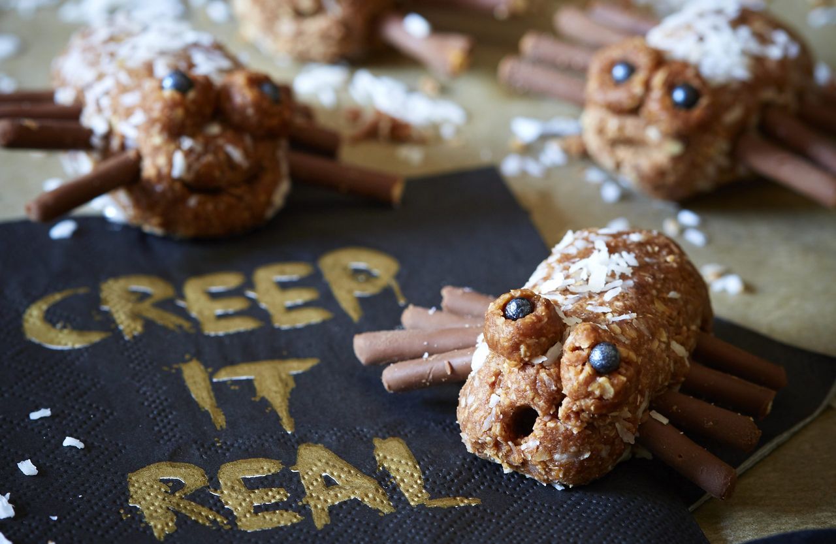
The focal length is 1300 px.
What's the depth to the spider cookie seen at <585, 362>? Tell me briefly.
Close to 19.8 cm.
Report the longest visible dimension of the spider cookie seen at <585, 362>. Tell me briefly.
around 6.9 cm
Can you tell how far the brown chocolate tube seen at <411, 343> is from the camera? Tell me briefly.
22.1 cm, roughly.
